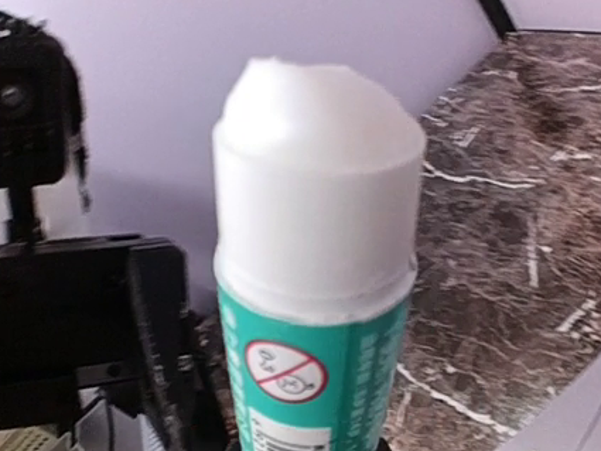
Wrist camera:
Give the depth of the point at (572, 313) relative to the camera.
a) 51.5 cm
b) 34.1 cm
b) 34.1 cm
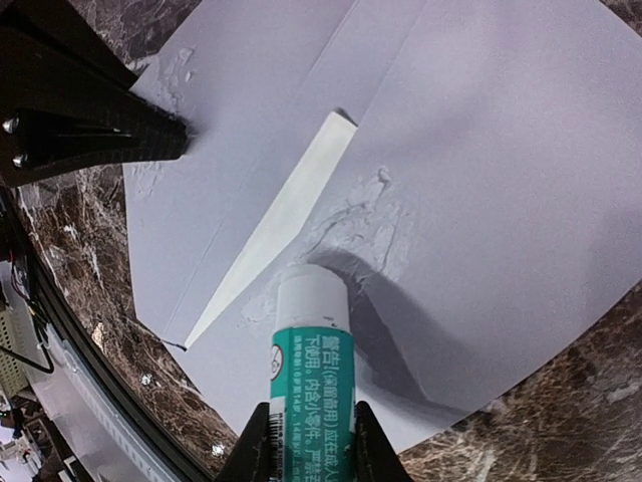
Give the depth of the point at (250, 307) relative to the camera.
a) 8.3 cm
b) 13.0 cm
b) 13.0 cm
